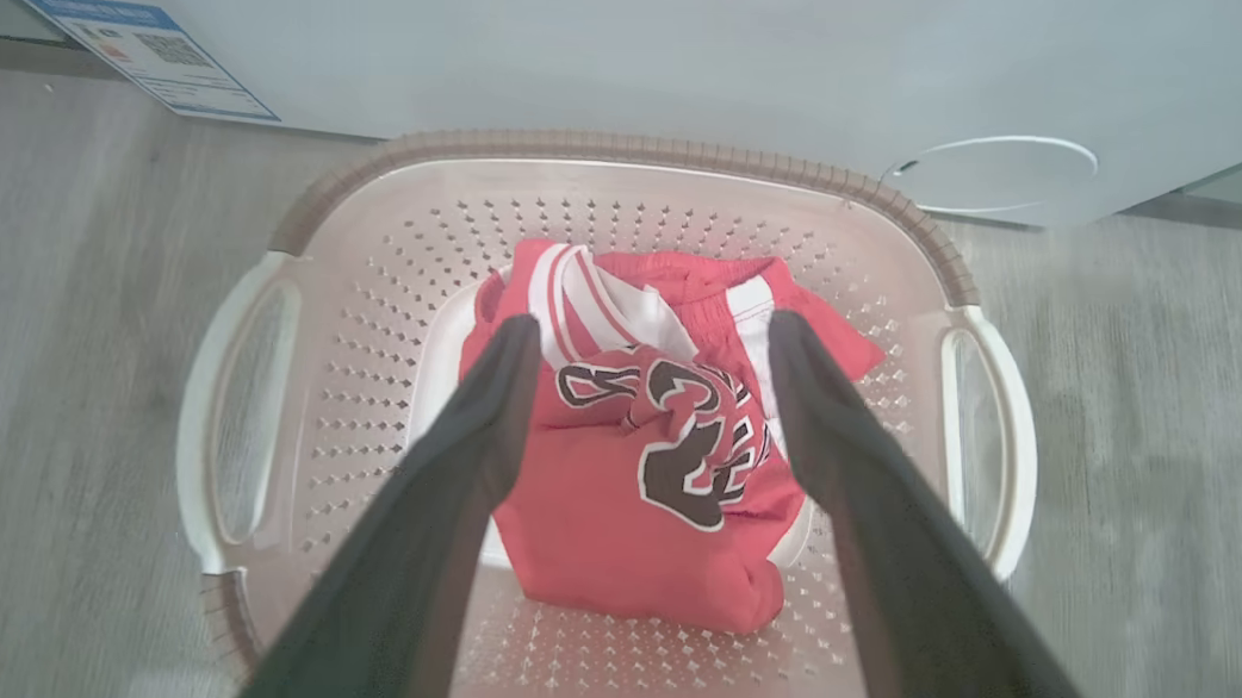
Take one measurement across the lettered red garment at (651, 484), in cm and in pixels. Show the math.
Actual size ≈ 18.5 cm
Opposite edges: (632, 615), (685, 255)
Apparent size = sqrt((685 - 632)^2 + (615 - 255)^2) = 364 px
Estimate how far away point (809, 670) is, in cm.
26.0
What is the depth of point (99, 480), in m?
0.34
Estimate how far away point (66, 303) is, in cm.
35.7
